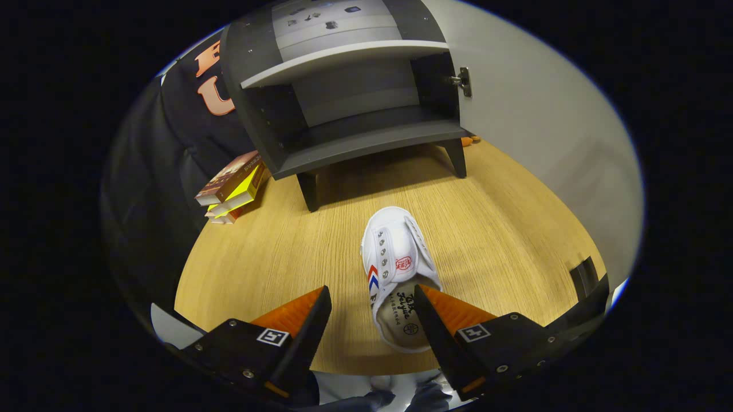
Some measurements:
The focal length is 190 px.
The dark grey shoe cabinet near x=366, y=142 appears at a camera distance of 0.293 meters.
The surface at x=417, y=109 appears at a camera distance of 0.403 meters.
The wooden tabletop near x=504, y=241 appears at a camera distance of 0.233 meters.
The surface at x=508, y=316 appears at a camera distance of 0.069 meters.
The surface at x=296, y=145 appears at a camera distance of 0.365 meters.
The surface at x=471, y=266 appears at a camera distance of 0.221 meters.
